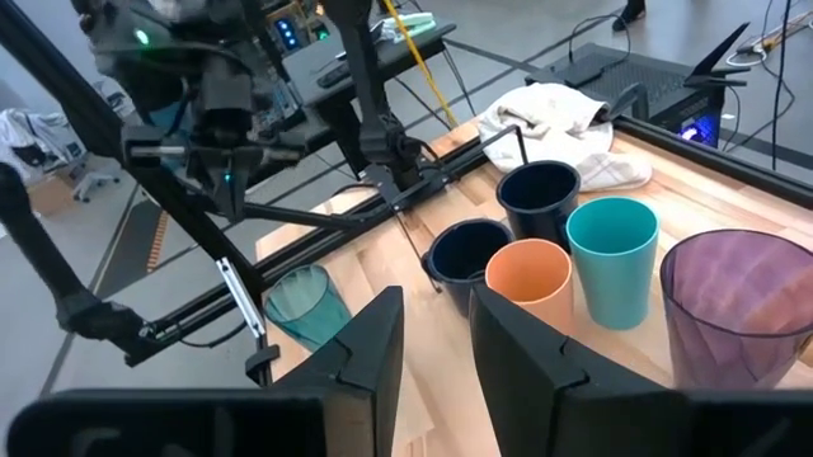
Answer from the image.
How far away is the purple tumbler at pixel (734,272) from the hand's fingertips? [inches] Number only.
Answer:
12.3
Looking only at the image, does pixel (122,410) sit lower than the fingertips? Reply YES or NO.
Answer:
YES.
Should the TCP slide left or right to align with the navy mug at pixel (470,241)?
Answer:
right
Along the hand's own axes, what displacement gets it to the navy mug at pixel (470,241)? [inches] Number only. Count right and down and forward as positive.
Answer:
(2.9, 5.5, 15.4)
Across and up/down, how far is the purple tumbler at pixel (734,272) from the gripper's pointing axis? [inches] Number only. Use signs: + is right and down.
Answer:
(9.4, 3.2)
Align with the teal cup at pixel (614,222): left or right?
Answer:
right
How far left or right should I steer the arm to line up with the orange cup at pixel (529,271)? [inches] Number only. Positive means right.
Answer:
4.6
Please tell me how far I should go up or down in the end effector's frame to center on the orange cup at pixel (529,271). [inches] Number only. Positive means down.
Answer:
5.1
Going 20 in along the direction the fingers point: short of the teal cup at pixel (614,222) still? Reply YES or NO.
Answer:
NO.
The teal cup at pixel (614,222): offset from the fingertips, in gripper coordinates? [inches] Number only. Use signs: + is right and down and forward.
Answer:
(7.9, 3.2, 11.5)
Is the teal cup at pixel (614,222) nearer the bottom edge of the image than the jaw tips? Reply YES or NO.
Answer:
NO.
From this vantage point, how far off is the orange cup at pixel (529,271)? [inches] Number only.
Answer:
16.5
